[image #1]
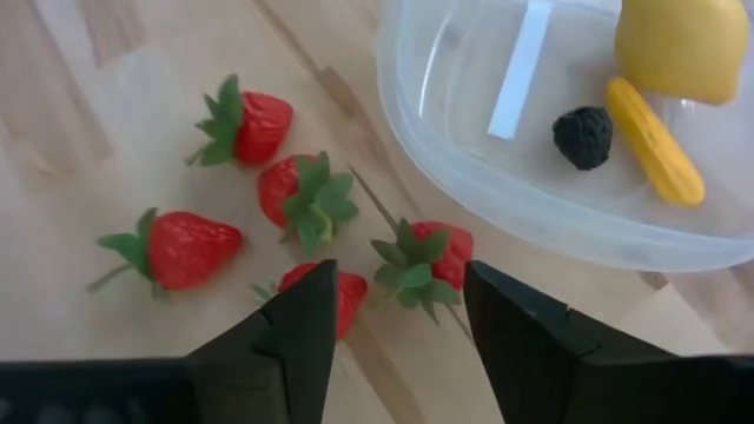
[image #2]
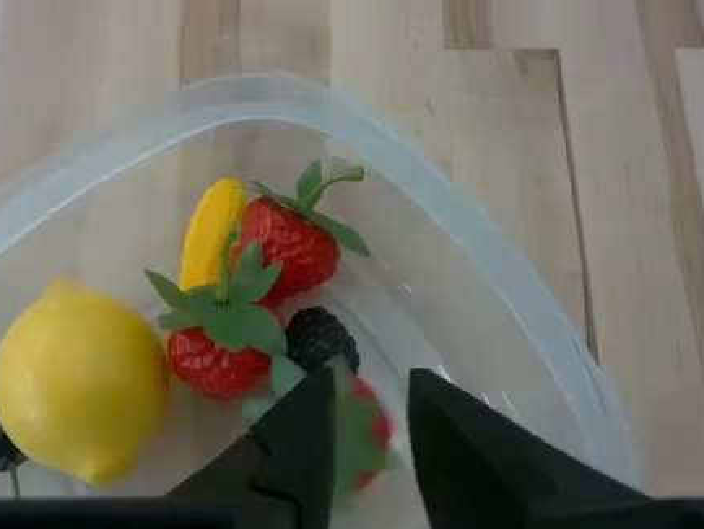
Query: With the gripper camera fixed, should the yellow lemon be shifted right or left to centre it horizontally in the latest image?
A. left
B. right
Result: B.
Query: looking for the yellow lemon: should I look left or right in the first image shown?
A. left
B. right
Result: B.
